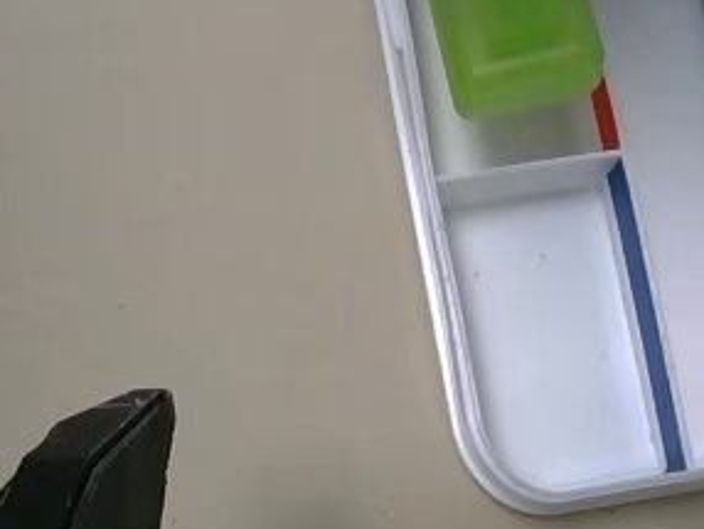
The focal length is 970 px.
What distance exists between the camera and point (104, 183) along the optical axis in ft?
0.647

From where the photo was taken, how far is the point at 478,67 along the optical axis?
0.176m

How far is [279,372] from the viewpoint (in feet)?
0.609

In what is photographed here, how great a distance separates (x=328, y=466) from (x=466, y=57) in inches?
3.09

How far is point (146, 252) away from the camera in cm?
19.3

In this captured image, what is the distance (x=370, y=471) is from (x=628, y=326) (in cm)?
5.6

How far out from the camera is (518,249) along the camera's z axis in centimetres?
18.8

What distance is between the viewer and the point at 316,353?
187 millimetres

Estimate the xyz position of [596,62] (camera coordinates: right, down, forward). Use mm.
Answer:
(43, -35, 175)

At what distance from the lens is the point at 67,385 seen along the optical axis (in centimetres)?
18.5

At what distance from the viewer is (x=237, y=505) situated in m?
0.179

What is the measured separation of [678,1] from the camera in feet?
0.667

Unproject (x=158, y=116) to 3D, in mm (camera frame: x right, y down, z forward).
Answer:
(-39, -29, 201)

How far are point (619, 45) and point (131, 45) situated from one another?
9.9 centimetres

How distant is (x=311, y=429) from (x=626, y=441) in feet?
0.192

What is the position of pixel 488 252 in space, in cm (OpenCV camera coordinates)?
(2.6, -0.2, 18.9)

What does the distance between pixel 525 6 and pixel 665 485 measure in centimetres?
8.9
